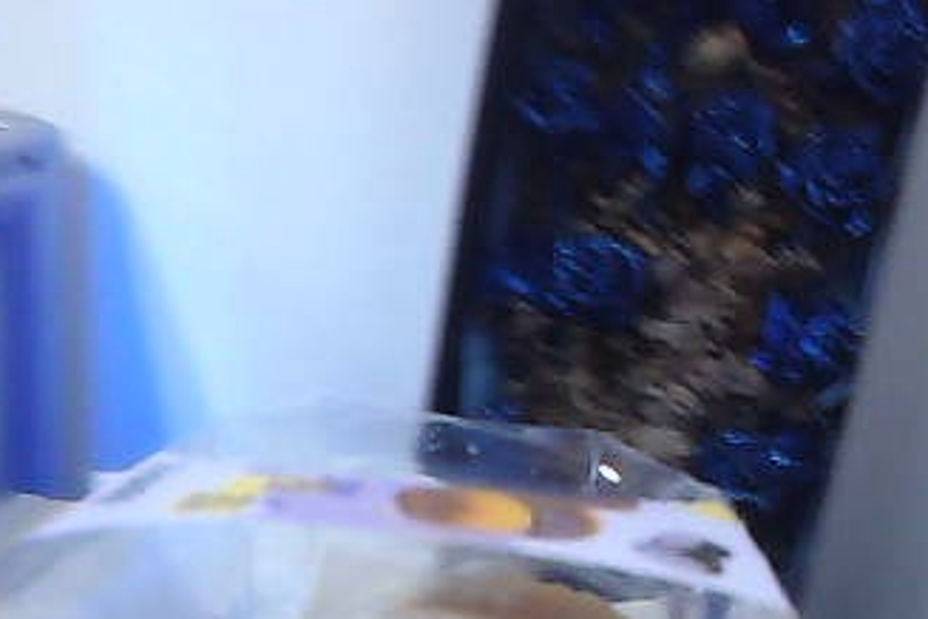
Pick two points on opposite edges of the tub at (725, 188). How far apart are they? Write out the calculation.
Real size ≈ 20.7 cm
Edge pixels: (479, 109), (893, 211)
Size in pixels = √((893 - 479)² + (211 - 109)²) = 426 px
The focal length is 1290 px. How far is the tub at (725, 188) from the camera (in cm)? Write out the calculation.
Distance = focal length · real size / size in pixels = 1290 · 20.7 / 426 = 62.7 cm
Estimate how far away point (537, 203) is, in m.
0.66
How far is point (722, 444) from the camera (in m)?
0.65
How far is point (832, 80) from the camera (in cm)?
62.0
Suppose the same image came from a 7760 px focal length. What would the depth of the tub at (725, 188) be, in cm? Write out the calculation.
Distance = focal length · real size / size in pixels = 7760 · 20.7 / 426 = 377.1 cm
